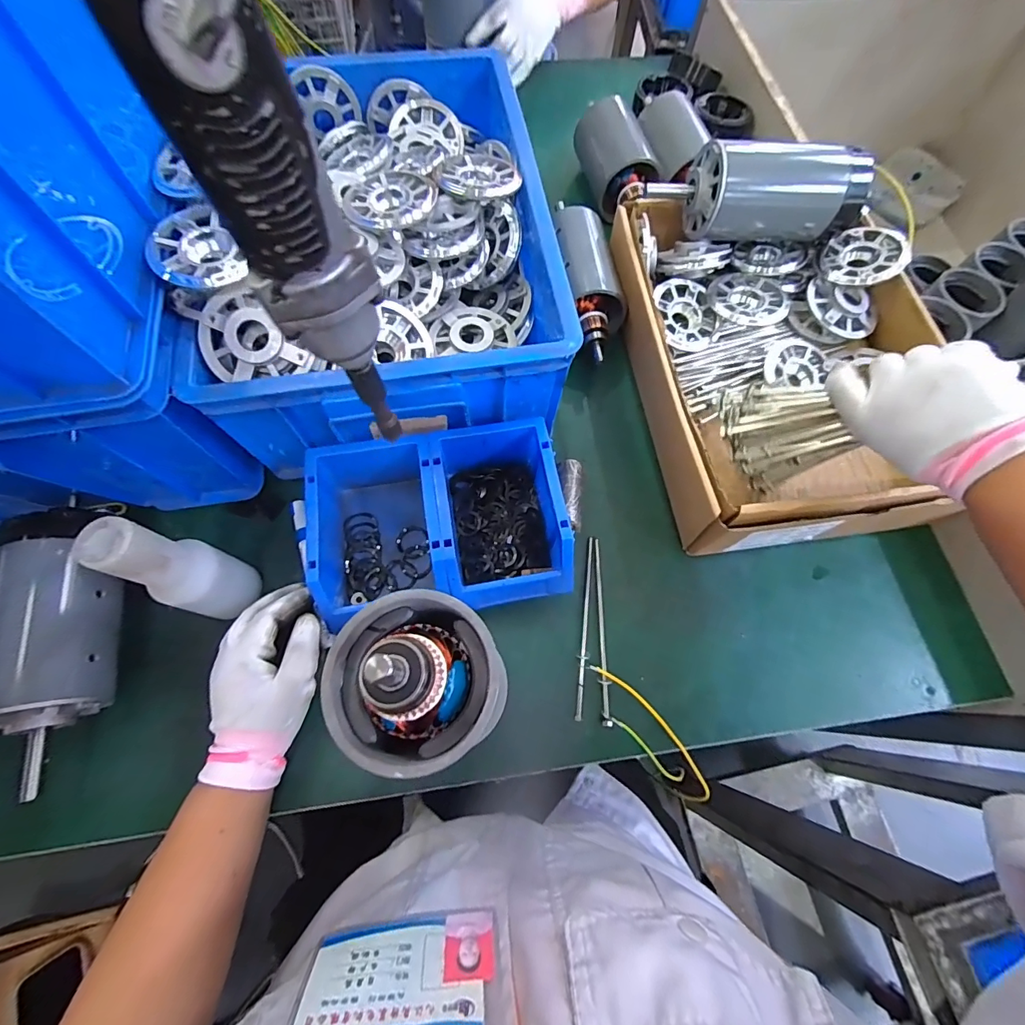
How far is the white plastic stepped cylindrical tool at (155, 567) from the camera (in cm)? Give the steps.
Edges: (75, 541), (260, 596)
Physical size parallel to the image plane: about 15.1 cm
Size in pixels = sqrt((260 - 75)^2 + (596 - 541)^2) = 193 px
Focal length: about 460 px
Depth = focal length * physical size / size in pixels = 460 * 15.1 / 193 = 36.0 cm
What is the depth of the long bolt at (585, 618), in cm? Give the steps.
Edges: (591, 537), (578, 722)
Physical size parallel to the image plane: about 16.8 cm
Size in pixels = sqrt((591 - 578)^2 + (722 - 537)^2) = 185 px
Depth = focal length * physical size / size in pixels = 460 * 16.8 / 185 = 41.8 cm
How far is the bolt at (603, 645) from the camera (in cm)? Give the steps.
Edges: (596, 540), (606, 726)
Physical size parallel to the image plane: about 16.8 cm
Size in pixels = sqrt((606 - 596)^2 + (726 - 540)^2) = 186 px
Depth = focal length * physical size / size in pixels = 460 * 16.8 / 186 = 41.5 cm
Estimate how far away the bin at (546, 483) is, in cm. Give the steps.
Edges: (501, 422), (501, 606)
Physical size parallel to the image plane: about 16.7 cm
Size in pixels = 606 - 422 = 184 px
Depth = focal length * physical size / size in pixels = 460 * 16.7 / 184 = 41.8 cm
